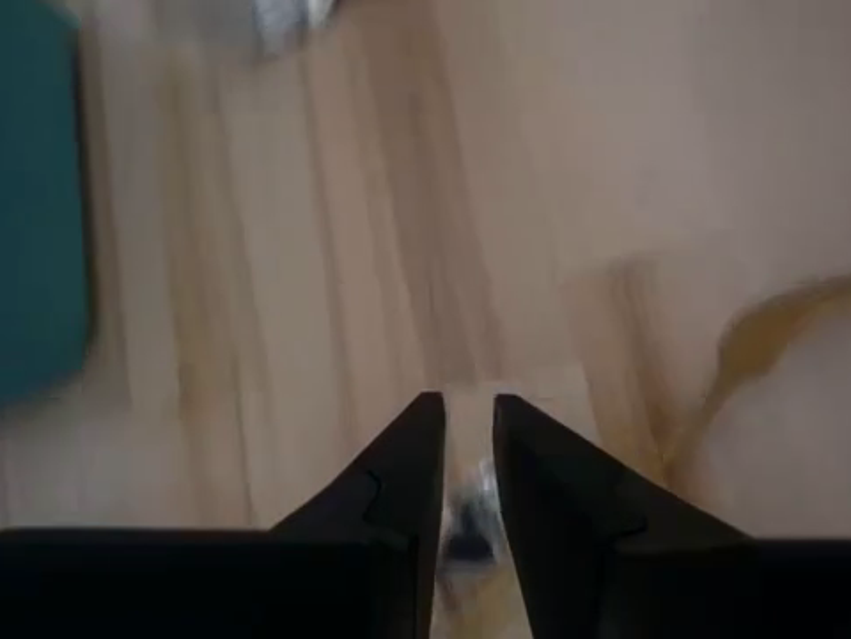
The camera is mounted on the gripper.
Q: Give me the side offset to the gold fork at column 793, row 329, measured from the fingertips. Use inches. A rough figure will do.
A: 3 in to the right.
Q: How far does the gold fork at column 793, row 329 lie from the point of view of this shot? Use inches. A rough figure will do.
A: 6 in.
